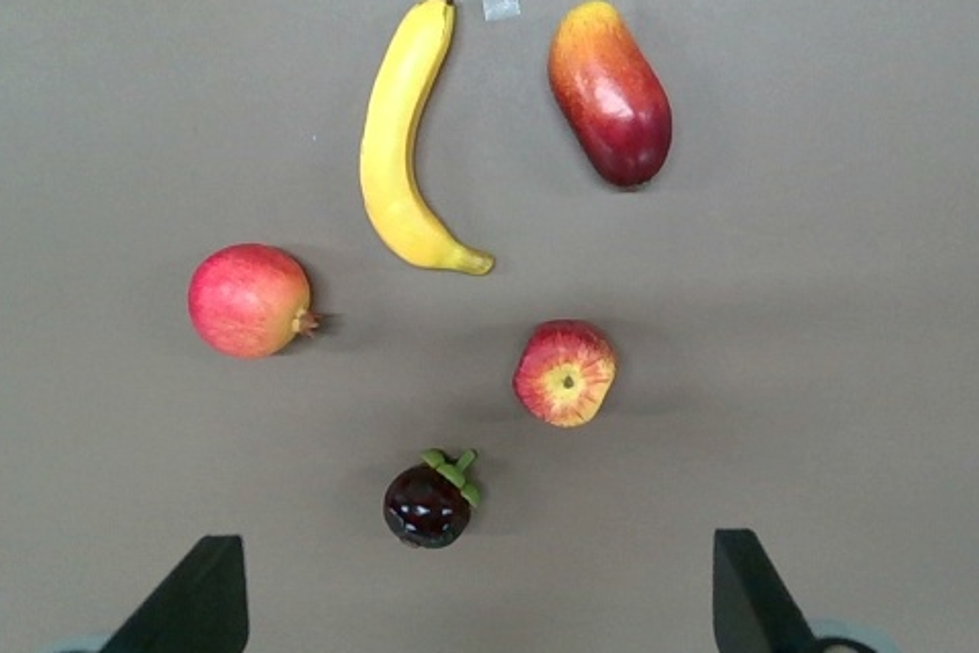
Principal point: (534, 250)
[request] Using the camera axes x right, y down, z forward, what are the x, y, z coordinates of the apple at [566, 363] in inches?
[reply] (0.8, 2.9, 20.2)
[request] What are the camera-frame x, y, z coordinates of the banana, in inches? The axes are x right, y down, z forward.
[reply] (-3.5, -0.8, 21.0)
